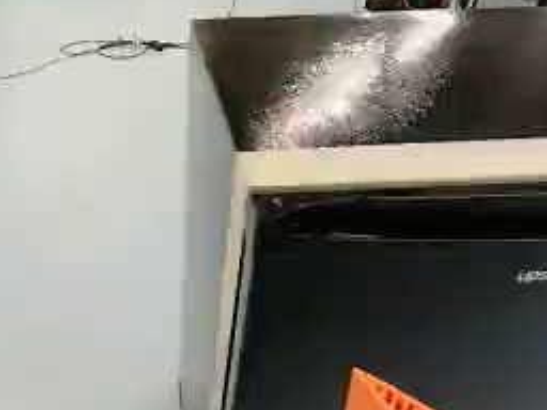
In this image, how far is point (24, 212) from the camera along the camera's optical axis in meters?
1.535

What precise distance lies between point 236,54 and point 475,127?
25.1 cm

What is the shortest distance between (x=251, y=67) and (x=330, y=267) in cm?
26.3

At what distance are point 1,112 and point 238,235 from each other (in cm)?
207.3

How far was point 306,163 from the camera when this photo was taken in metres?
0.412

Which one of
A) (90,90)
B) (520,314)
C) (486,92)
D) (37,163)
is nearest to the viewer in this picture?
(520,314)

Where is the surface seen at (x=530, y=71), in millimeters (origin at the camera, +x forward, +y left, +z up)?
(603, -250, 129)

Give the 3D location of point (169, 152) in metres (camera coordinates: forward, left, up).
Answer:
(1.951, 0.393, 0.198)

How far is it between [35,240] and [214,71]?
1123 mm

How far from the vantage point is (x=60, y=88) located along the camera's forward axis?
7.669ft

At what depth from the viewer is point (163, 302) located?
4.280 feet

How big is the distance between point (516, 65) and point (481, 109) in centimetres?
13.2

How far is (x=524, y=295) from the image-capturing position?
1.472 feet

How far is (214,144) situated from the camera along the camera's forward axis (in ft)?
1.692

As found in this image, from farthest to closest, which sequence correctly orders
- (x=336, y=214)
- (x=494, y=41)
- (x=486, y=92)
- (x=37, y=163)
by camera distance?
(x=37, y=163) > (x=494, y=41) > (x=486, y=92) > (x=336, y=214)

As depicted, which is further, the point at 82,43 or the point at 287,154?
the point at 82,43

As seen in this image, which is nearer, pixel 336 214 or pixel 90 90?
pixel 336 214

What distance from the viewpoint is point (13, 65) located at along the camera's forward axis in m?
2.522

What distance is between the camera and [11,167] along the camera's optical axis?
68.58 inches

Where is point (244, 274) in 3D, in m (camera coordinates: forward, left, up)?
(0.408, 0.022, -0.056)

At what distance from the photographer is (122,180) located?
1.757 meters

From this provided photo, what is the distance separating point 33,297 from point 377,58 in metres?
1.053
